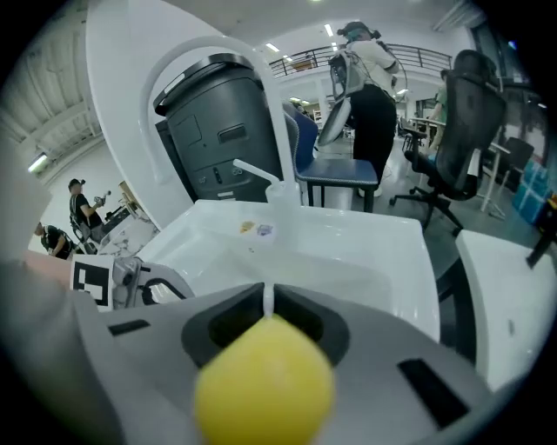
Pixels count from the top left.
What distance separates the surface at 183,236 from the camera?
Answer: Roughly 41.7 cm from the viewpoint.
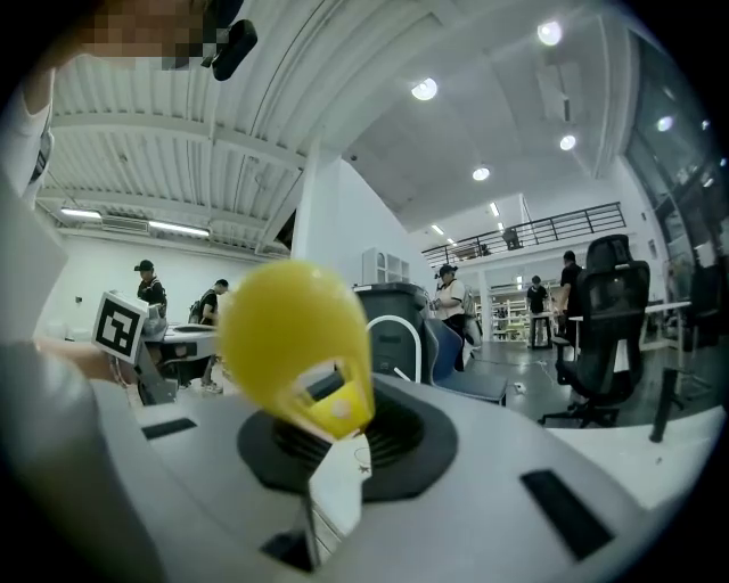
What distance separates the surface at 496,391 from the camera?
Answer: Roughly 65.7 cm from the viewpoint.
